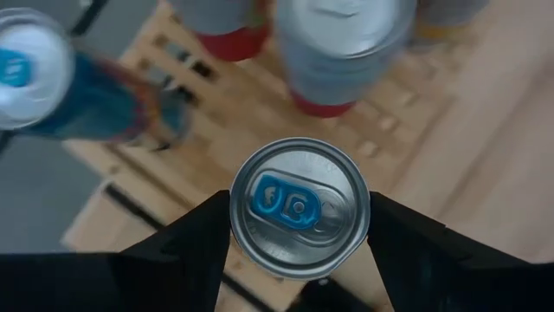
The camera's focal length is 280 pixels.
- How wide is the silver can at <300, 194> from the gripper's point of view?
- 53 mm
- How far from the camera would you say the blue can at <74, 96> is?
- 124 mm
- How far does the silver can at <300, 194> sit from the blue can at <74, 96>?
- 109 mm
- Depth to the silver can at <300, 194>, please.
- 105 mm
